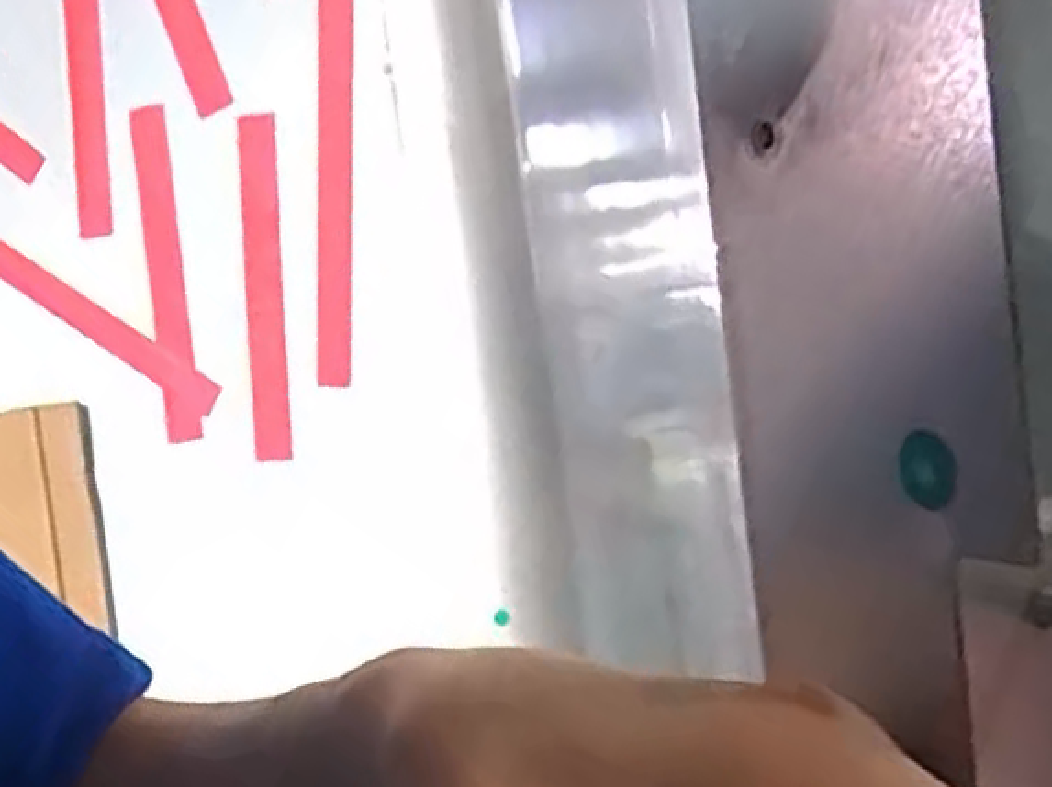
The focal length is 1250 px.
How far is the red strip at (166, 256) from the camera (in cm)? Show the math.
Edges: (130, 113), (192, 441)
Physical size ≈ 26.0 cm
Size in pixels = √((192 - 130)² + (441 - 113)²) = 334 px
Depth = focal length × physical size / size in pixels = 1250 × 26.0 / 334 = 97.3 cm
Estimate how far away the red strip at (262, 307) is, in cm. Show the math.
Edges: (254, 115), (273, 461)
Physical size ≈ 26.3 cm
Size in pixels = √((273 - 254)² + (461 - 115)²) = 347 px
Depth = focal length × physical size / size in pixels = 1250 × 26.3 / 347 = 94.7 cm
